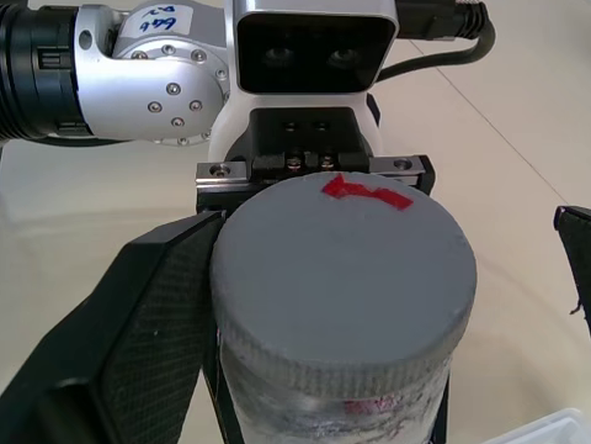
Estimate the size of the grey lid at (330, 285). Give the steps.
Actual size ≈ 4.3 cm
Endpoints: (212, 285), (474, 285)
Apparent size = 474 − 212 = 262 px
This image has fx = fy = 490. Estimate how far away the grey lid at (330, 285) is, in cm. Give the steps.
Distance from the camera = focal length × actual size / apparent size = 490 × 4.3 / 262 = 8.0 cm
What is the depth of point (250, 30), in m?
0.118
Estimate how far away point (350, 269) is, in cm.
8.1
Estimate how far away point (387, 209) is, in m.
0.093
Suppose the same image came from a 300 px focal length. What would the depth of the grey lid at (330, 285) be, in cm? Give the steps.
Distance from the camera = focal length × actual size / apparent size = 300 × 4.3 / 262 = 4.9 cm
